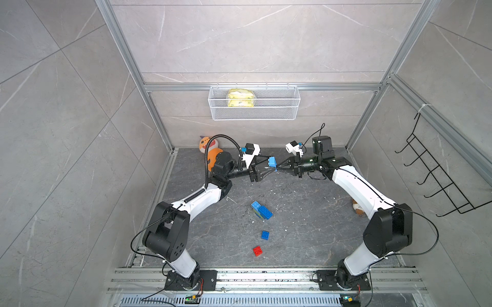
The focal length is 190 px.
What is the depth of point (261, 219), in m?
0.910
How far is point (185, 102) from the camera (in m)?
1.019
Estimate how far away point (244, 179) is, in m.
1.066
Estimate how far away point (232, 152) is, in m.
1.206
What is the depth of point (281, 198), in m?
0.993
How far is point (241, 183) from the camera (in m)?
1.047
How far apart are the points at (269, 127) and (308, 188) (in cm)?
43.2
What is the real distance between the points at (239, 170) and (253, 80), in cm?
49.5
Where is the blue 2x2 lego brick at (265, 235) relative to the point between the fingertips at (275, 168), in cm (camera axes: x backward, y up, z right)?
-10.0, -30.9, -3.2
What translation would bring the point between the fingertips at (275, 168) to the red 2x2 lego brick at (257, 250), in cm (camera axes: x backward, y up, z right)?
-6.2, -36.2, -6.7
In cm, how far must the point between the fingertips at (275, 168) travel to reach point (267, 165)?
5.9
